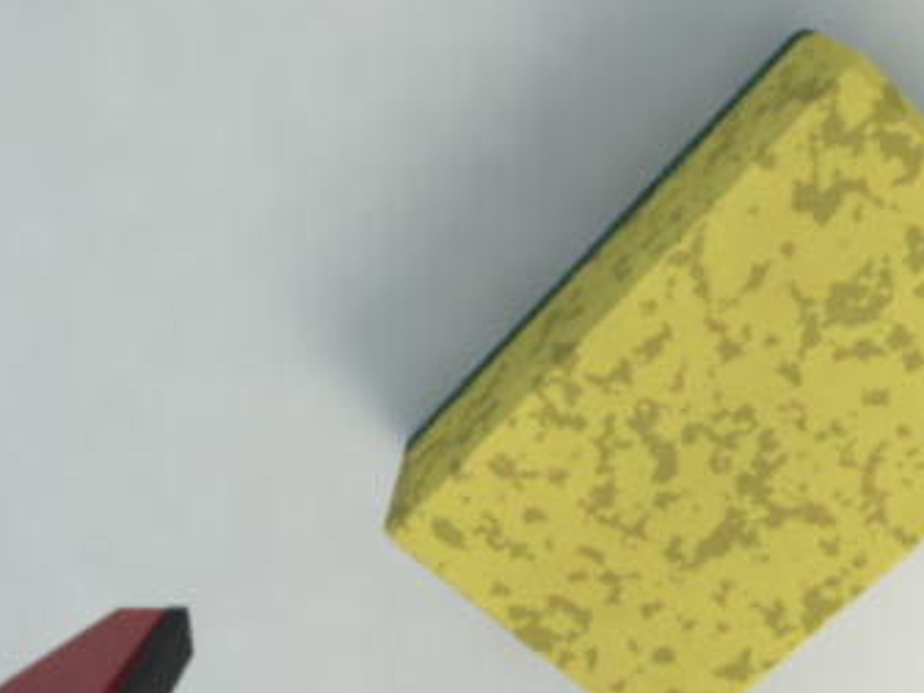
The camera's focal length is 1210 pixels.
my fingertips and the sponge seen at 751,396, less than 8 centimetres apart? Yes.
